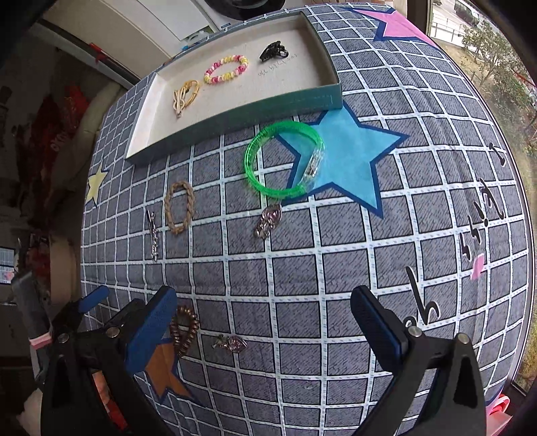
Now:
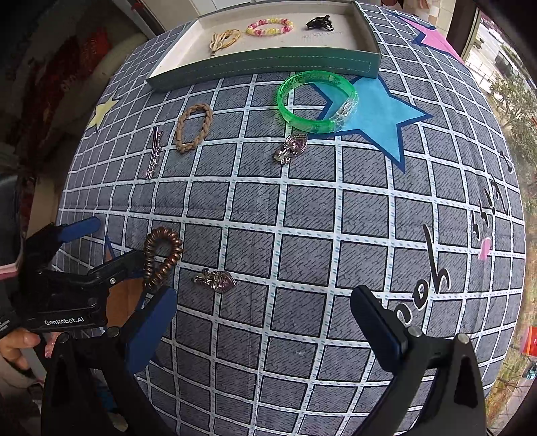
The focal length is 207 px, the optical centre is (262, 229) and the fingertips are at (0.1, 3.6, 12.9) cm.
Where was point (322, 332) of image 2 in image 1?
[322, 371]
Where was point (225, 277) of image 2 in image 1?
[237, 340]
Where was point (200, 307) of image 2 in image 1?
[224, 362]
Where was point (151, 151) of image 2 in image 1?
[150, 232]
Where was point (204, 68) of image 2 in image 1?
[173, 140]
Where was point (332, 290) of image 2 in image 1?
[325, 340]
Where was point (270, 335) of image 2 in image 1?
[282, 378]
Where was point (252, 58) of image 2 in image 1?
[214, 123]
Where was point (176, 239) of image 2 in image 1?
[192, 314]
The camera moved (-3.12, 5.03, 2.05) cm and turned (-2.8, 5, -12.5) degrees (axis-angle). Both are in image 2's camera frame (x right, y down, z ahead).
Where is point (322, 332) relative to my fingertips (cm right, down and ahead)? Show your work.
Match in image 1: (322, 371)
Lens distortion: large, but it mostly cancels out here
With the camera's turn undone = (322, 371) rotated by (2.8, -5, 12.5) degrees = (272, 362)
Disparity in x = 272 − 322 = -50 px
Pixels from centre = 272 − 262 = 10 px
Depth = (focal length × move right − pixels from centre × move ahead) ÷ disparity = (207 × (-3.12) − 10 × 2.05) ÷ (-50) = (-645.84 − 20.5) ÷ (-50) = -666.34 ÷ (-50) = 13.3 cm
Right of the camera ≈ 4.3 cm
Down from the camera ≈ 7.5 cm
Offset = (right, down, depth) − fingertips = (4.3, 7.5, 13.3) − (0.1, 3.6, 12.9) = (4.2, 3.9, 0.4) cm
Is that point where the fingertips would close? no
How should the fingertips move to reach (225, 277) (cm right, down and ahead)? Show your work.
Match in image 1: (237, 340)
Lens distortion: too large to triangulate
Depth ≈ 15.6 cm
Right of the camera ≈ -2.9 cm
Down from the camera ≈ 3.8 cm
Offset = (right, down, depth) − fingertips = (-2.9, 3.8, 15.6) − (0.1, 3.6, 12.9) = (-3.0, 0.2, 2.7) cm
Is that point where the fingertips would close? no
